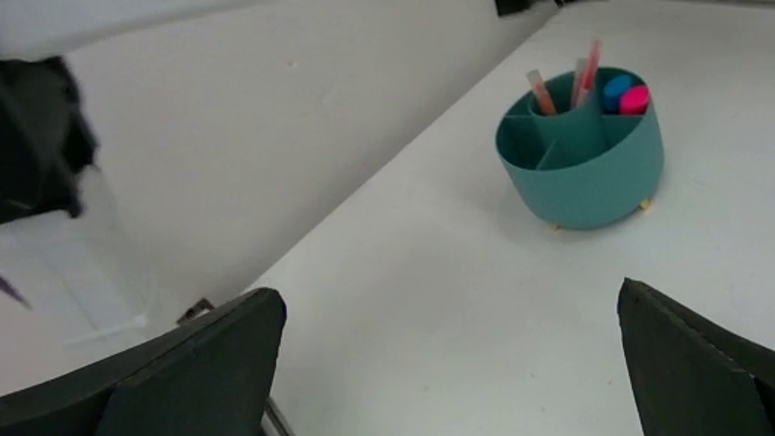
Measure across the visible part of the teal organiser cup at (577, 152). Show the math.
Physical size: about 13.6 cm
Endpoints: (513, 185), (654, 114)
Size in pixels = sqrt((654 - 513)^2 + (185 - 114)^2) = 158 px
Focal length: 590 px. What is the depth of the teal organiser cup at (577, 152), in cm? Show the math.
Depth = focal length * physical size / size in pixels = 590 * 13.6 / 158 = 50.8 cm
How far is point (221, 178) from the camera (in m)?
0.718
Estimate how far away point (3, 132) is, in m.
0.254
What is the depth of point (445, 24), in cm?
83.1
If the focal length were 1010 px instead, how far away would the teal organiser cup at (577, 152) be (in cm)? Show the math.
Depth = focal length * physical size / size in pixels = 1010 * 13.6 / 158 = 86.9 cm
